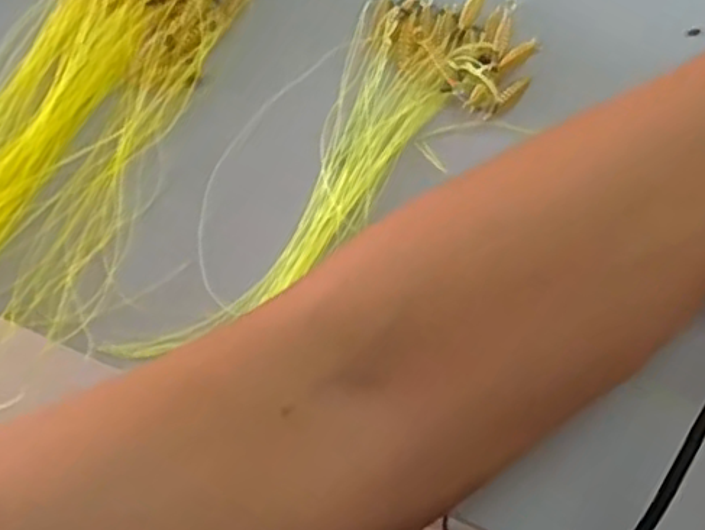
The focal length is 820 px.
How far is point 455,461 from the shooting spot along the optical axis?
25.2cm

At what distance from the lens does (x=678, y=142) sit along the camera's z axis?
260 mm

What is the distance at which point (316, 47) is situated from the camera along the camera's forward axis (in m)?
0.343

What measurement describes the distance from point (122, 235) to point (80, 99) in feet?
0.206

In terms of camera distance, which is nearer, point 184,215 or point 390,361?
point 390,361

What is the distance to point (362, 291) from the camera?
0.818 feet

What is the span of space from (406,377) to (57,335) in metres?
0.150

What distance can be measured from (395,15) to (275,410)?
0.191 metres

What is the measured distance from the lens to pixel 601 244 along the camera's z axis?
0.829ft

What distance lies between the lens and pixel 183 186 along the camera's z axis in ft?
1.098

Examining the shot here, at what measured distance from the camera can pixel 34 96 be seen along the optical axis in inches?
13.51

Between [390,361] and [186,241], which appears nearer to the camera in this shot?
[390,361]

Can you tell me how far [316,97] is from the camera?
338mm

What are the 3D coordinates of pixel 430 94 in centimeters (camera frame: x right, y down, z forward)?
(3.3, -7.2, 34.1)

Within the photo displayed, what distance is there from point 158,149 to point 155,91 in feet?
0.082

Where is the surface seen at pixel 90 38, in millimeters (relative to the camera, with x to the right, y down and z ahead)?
(-111, -97, 346)

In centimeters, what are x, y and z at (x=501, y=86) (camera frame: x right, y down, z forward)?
(6.2, -7.5, 33.6)

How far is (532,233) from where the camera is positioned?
9.92 inches

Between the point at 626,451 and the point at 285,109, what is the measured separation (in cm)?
18.6

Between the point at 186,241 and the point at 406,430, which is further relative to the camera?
the point at 186,241

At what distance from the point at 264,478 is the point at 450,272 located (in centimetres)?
8.1
